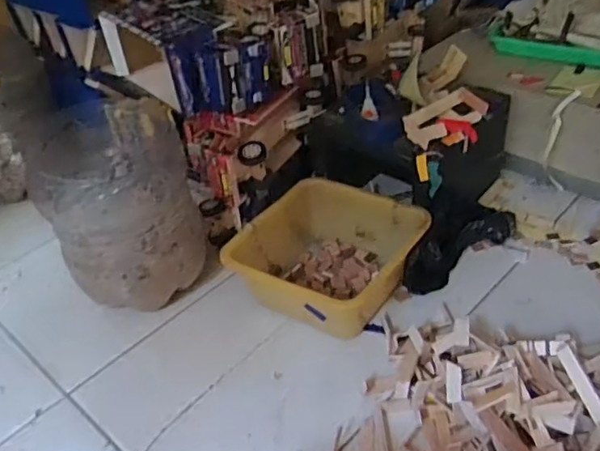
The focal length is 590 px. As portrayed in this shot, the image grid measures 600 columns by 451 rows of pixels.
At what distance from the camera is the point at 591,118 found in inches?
38.82

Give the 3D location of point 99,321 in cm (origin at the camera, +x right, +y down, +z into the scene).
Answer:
(-34.6, 16.9, 103.6)

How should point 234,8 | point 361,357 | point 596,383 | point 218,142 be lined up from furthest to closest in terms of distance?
point 234,8, point 218,142, point 361,357, point 596,383

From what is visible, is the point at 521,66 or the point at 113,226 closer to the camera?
the point at 113,226

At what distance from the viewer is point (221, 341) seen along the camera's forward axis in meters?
0.95

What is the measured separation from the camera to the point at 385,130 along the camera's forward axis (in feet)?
3.34

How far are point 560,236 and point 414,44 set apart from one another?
516 mm

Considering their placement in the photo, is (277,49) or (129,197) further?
(277,49)

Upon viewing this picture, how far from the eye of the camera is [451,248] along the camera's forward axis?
1.01m

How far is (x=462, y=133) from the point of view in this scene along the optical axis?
98.1cm

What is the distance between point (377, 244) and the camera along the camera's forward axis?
1.07 metres

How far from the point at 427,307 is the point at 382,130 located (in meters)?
0.31

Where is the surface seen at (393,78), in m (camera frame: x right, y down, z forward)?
(0.189, -0.293, 1.183)

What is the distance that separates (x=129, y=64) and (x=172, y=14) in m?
0.17

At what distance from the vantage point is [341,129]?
108.3 centimetres

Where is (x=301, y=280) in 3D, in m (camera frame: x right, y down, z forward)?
(0.004, 0.098, 1.035)

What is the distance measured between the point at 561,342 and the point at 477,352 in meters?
0.11

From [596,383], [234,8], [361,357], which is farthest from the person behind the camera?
[234,8]

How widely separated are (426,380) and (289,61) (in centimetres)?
59.3

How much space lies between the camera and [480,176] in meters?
1.08

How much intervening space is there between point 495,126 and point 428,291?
330 millimetres

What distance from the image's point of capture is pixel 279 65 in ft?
3.41
